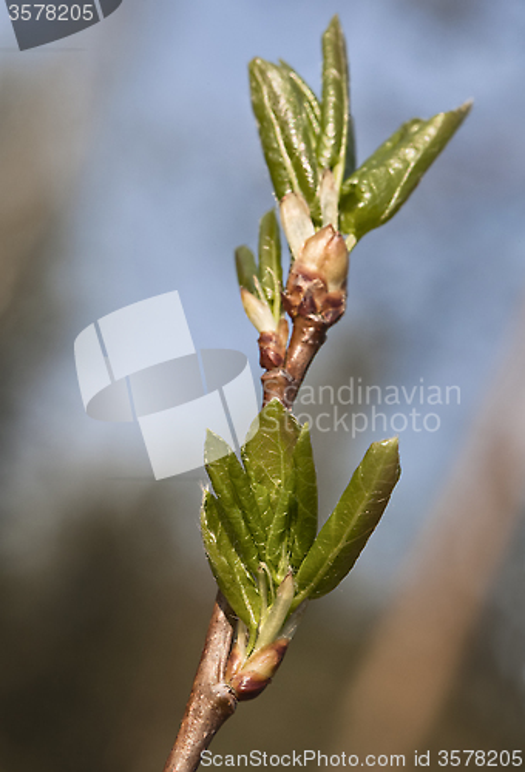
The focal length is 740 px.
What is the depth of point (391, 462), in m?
0.070
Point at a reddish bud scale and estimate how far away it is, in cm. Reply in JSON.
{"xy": [258, 670], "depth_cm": 7.2}
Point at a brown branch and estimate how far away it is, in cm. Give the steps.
Location: (284, 389)
Edge pixels: (187, 769), (331, 227)
Span in pixels = sqrt((331 - 187)^2 + (769 - 227)^2) = 561 px
Physical span ≈ 6.0 cm
Depth = focal length * physical span / span in pixels = 740 * 6.0 / 561 = 7.9 cm
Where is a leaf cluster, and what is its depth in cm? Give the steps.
Location: (284, 514)
Edge pixels: (226, 595), (386, 440)
Span in pixels = sqrt((386 - 226)^2 + (595 - 440)^2) = 223 px
Physical span ≈ 2.2 cm
Depth = focal length * physical span / span in pixels = 740 * 2.2 / 223 = 7.3 cm
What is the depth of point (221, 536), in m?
0.075
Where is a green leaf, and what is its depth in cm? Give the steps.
Location: (334, 102)
Edge pixels: (335, 16), (337, 189)
Span in pixels = sqrt((337 - 335)^2 + (189 - 16)^2) = 173 px
Physical span ≈ 2.2 cm
Depth = focal length * physical span / span in pixels = 740 * 2.2 / 173 = 9.4 cm
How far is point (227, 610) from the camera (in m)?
0.075
